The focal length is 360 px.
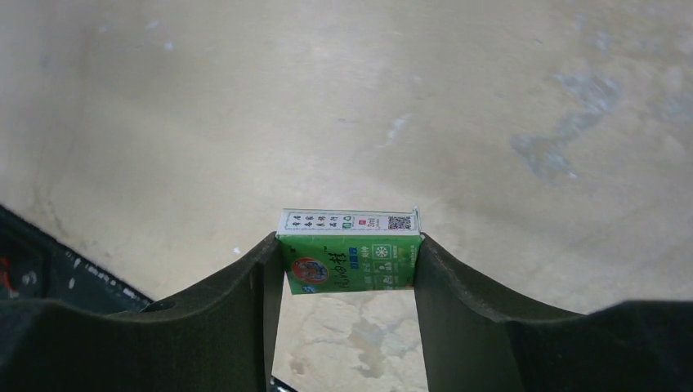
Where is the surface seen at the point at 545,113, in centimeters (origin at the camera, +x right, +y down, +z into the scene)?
(10.2, -4.7, 18.7)

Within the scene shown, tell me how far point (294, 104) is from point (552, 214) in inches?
6.80

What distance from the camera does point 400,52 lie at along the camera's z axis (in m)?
0.207

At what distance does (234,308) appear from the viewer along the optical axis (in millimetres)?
81

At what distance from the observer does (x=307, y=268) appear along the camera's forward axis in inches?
5.43

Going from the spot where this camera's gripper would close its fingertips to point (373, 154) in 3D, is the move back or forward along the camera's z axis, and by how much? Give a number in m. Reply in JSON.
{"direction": "forward", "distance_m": 0.077}

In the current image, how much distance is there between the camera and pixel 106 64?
0.293 m

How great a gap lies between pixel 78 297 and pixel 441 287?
0.431 m

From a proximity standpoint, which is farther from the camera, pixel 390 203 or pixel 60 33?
pixel 60 33

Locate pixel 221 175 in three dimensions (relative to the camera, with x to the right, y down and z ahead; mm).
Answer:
(-102, -21, 275)

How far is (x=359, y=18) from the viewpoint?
0.211m

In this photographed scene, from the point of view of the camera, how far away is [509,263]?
211mm

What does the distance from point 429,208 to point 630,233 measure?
0.349 ft

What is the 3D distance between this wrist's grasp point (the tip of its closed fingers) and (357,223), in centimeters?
1.8

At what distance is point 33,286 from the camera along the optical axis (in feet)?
1.273

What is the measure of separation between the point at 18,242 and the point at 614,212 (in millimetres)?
548

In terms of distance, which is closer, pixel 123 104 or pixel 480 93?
pixel 480 93

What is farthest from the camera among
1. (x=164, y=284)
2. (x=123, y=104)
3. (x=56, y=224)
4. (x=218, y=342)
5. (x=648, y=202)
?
(x=56, y=224)

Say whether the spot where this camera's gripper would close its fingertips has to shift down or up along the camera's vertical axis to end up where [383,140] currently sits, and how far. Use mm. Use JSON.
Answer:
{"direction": "up", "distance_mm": 54}

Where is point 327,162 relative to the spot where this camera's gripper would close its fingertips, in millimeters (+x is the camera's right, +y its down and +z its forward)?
(-16, -42, 90)

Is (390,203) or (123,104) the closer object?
(390,203)

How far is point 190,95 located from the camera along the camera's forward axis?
0.881 ft

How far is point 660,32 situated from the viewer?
0.163 metres

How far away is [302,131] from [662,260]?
0.717 feet

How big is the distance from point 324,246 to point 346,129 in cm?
11.6

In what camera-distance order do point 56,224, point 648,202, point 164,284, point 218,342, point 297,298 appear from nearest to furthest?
point 218,342 → point 648,202 → point 297,298 → point 164,284 → point 56,224

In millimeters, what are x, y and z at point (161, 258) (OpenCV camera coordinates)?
(-175, 52, 322)
